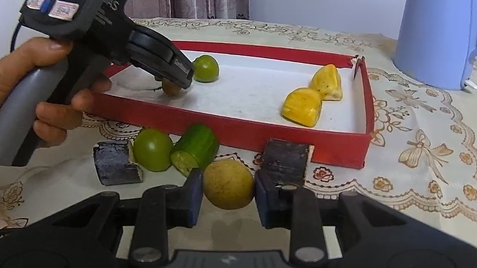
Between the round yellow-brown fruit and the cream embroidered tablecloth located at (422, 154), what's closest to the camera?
the round yellow-brown fruit
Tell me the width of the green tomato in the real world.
1.2 inches
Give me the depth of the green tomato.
8.4 inches
